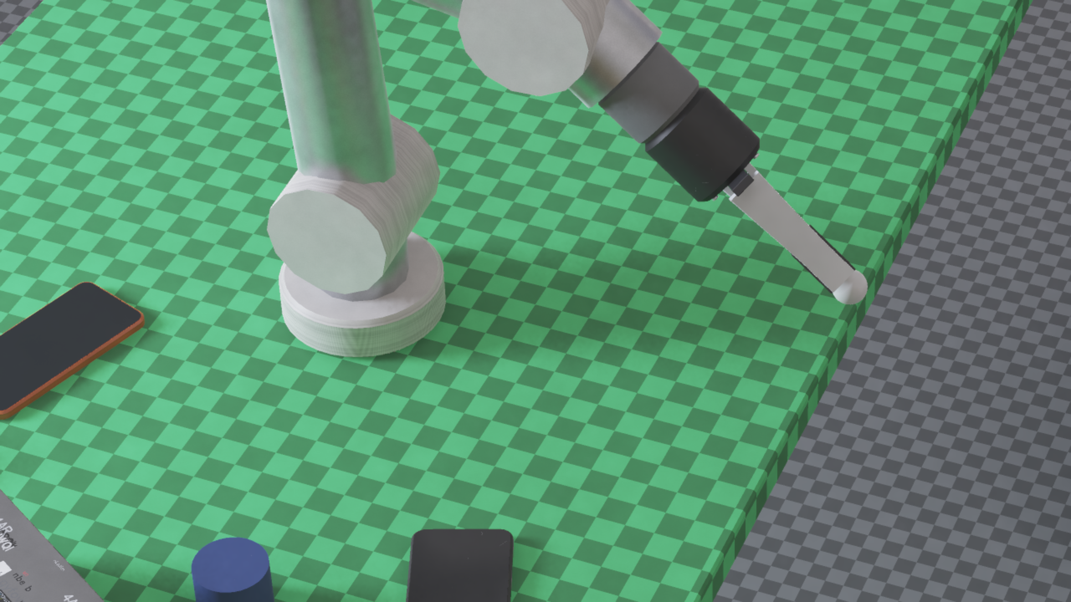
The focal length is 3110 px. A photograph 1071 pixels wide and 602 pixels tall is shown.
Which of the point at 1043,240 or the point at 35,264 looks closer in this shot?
the point at 35,264

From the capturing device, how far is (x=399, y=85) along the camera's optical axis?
248.4cm

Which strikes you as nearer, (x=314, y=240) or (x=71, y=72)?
(x=314, y=240)

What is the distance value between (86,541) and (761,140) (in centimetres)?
64.0

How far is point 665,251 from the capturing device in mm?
2312

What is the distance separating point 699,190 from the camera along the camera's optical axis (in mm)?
2060

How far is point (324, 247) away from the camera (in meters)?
2.180

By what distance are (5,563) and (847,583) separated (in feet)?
4.710

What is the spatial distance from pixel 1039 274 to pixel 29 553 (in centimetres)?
187.9

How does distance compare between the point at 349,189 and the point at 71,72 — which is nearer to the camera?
the point at 349,189

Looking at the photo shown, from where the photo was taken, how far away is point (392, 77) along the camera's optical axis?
249.3 cm

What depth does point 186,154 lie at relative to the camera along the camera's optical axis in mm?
2425

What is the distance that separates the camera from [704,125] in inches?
80.51

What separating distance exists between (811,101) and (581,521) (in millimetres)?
502

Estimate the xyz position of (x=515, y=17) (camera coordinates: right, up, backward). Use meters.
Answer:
(-0.013, 0.184, -2.016)

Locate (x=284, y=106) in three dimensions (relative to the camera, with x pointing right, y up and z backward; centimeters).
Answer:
(-19.9, 15.4, -246.8)

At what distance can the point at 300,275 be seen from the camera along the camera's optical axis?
220.7 centimetres
